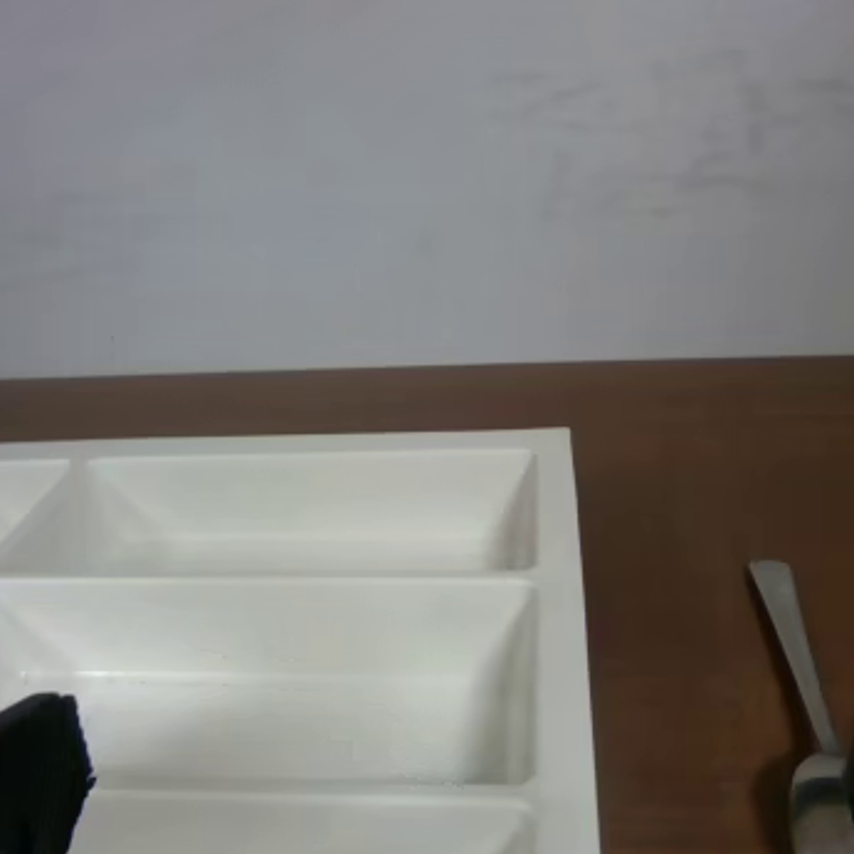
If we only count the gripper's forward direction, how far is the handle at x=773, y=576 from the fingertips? 0.247 m
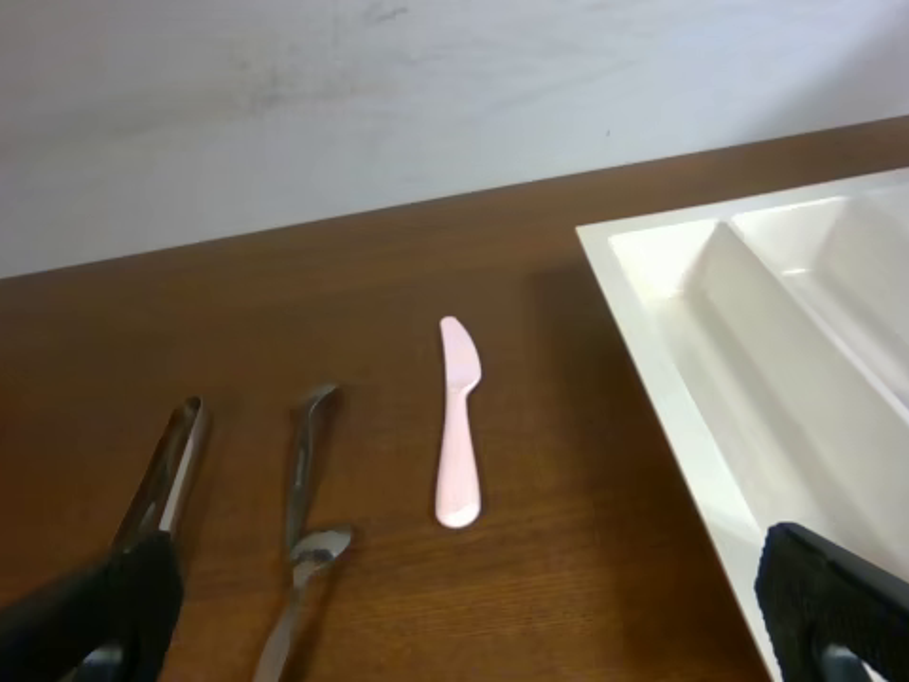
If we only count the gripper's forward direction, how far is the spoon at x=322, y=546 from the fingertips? 0.148 m
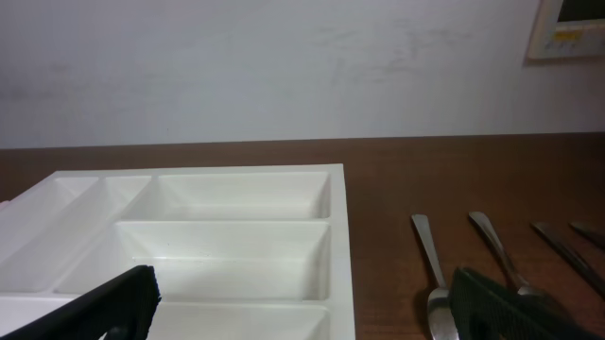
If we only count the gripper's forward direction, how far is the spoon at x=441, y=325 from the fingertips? 0.108 m
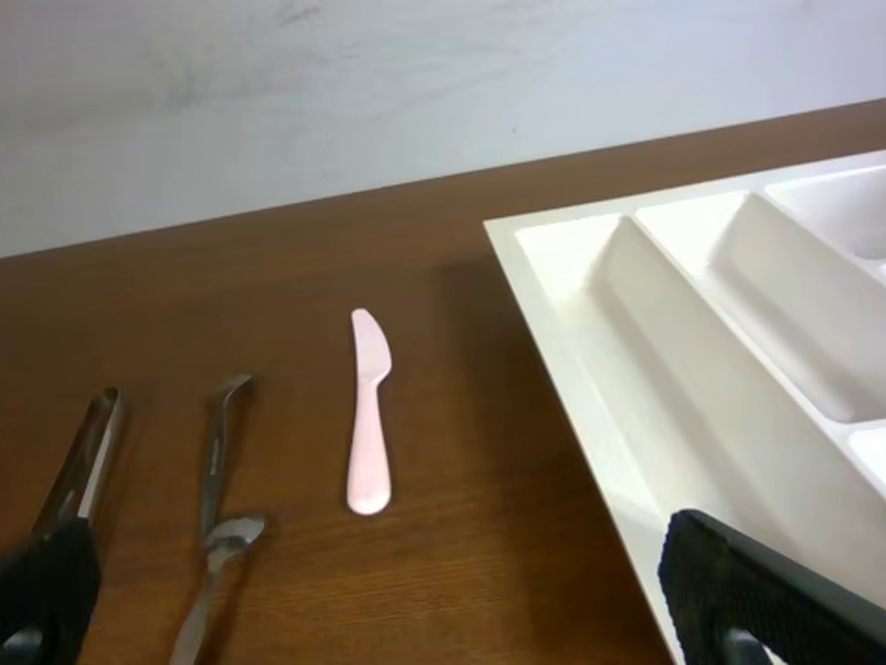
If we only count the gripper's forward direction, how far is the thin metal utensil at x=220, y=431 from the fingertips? 0.222 m
